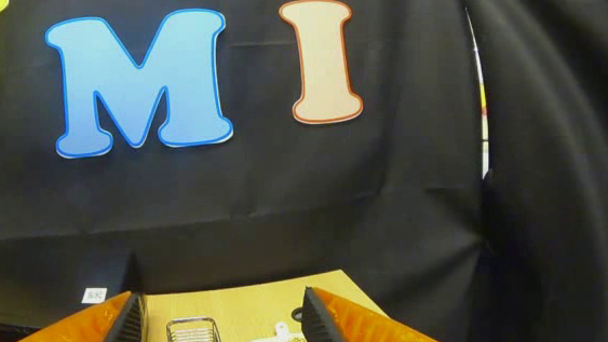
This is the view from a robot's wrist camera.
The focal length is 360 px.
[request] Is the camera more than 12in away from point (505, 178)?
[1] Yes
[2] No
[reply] [1]
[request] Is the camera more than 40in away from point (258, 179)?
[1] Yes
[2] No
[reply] [2]
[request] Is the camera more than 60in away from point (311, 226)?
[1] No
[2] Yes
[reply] [1]
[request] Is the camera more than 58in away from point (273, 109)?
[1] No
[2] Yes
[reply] [1]
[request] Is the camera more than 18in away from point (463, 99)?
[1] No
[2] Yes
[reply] [2]
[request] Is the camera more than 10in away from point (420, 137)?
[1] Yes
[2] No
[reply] [1]
